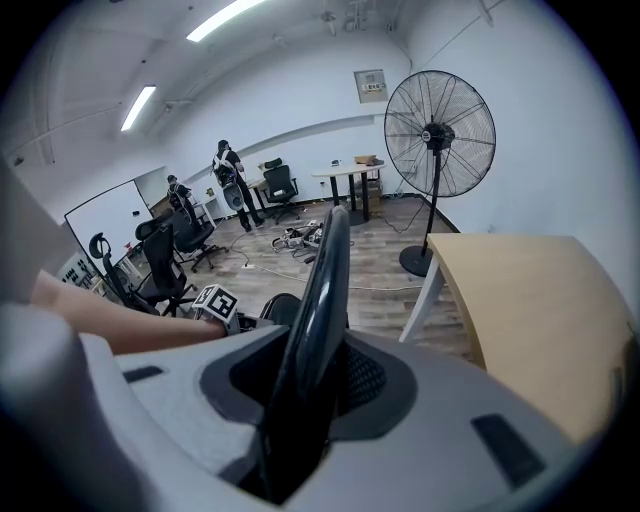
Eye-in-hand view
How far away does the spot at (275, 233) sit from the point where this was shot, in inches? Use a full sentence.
Measured from the camera, the spot at (275, 233) is 95.1in away.
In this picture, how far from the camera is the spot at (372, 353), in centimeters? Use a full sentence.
The camera sees the spot at (372, 353) at a depth of 6.9cm.
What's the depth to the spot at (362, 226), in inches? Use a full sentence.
From the lens, the spot at (362, 226) is about 78.2in away.
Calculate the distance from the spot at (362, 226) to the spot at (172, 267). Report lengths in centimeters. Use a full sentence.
From the spot at (362, 226) to the spot at (172, 267) it is 229.3cm.
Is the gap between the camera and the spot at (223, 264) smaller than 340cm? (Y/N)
Y
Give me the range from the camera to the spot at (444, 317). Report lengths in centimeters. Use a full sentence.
Measured from the camera, the spot at (444, 317) is 81.7cm away.
